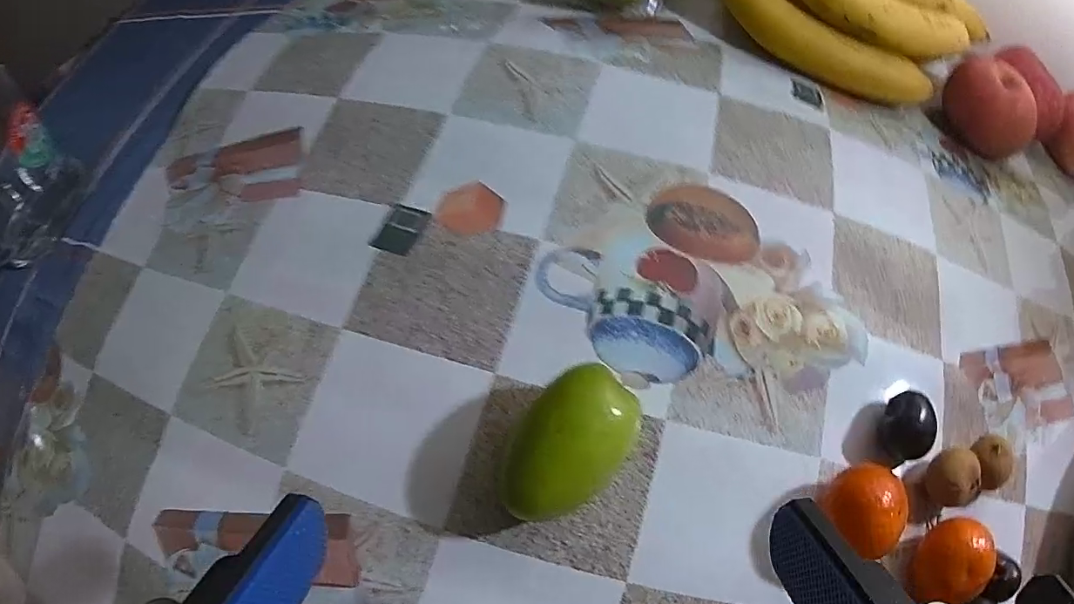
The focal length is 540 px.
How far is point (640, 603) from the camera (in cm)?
16.8
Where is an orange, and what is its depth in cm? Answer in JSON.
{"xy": [866, 500], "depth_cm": 15.3}
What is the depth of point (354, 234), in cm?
22.6
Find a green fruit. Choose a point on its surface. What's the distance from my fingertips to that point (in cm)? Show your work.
Where the fingertips would meet: pixel (542, 480), depth ≈ 13.1 cm
Green fruit: pixel (566, 450), depth ≈ 15.8 cm
Ahead = object depth − fingertip depth = 15.8 − 13.1 = 2.7 cm
Right of the fingertips ≈ 0.7 cm
Down from the fingertips ≈ -0.2 cm
Straight-line distance = √(ahead² + right² + down²) = √(2.7² + 0.7² + (-0.2)²) = 2.8 cm
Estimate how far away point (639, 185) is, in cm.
23.7
